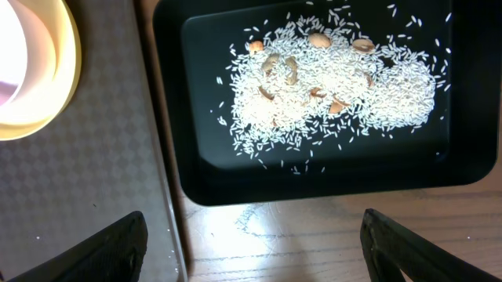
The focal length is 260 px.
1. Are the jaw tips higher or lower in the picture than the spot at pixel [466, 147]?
In the picture, the jaw tips appear lower than the spot at pixel [466, 147].
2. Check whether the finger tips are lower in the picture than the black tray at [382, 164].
Yes.
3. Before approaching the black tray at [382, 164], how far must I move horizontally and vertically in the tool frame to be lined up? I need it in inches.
It's 5.3 in right and 2.3 in down.
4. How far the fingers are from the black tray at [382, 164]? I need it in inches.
It measures 8.3 in.
